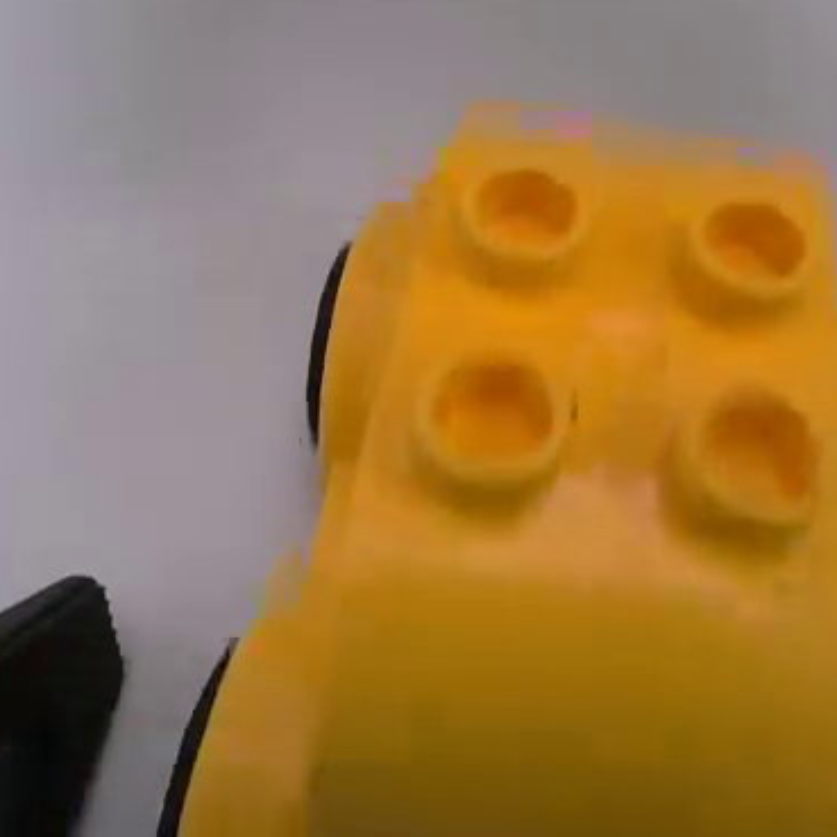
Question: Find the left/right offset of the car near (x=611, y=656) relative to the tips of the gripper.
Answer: 4 mm to the right

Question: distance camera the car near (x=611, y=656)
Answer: 59 mm

